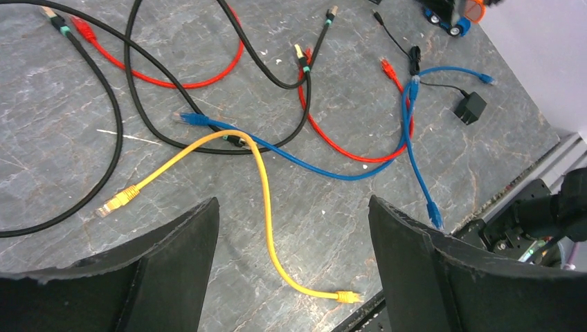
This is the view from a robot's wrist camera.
Am I, at my fingertips, closer than 90 centimetres to the red plug at pixel (x=82, y=27)? Write 1 for yes and 0 for no. Answer: 1
